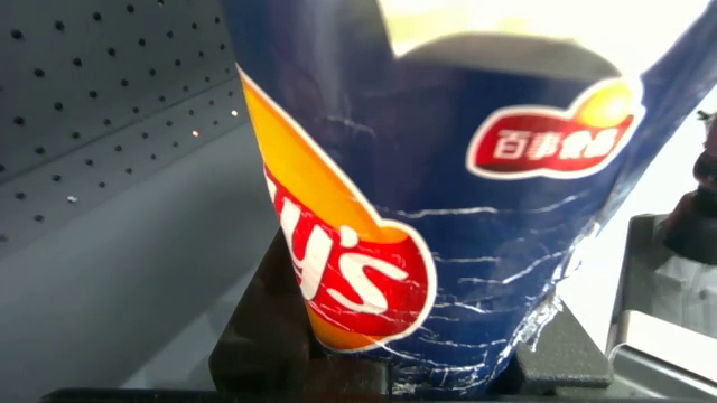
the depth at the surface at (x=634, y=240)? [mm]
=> That's 493 millimeters.
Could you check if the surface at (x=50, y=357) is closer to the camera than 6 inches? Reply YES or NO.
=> NO.
